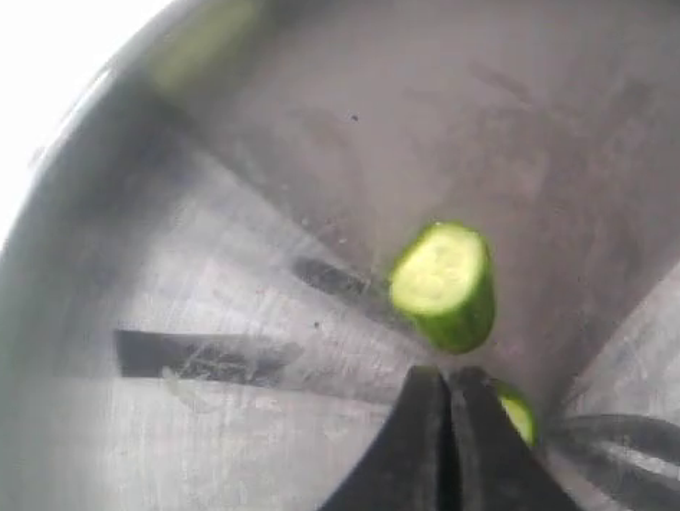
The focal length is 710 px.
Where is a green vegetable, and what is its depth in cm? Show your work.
Position in the image: (442, 282)
Edge pixels: (411, 244), (492, 325)
Span in pixels = sqrt((492 - 411)**2 + (325 - 244)**2) = 115 px
Real span ~ 2.7 cm
Distance = focal length * real span / span in pixels = 710 * 2.7 / 115 = 16.7 cm
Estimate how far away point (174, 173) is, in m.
0.148
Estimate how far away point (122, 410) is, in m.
0.150
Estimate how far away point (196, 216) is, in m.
0.151
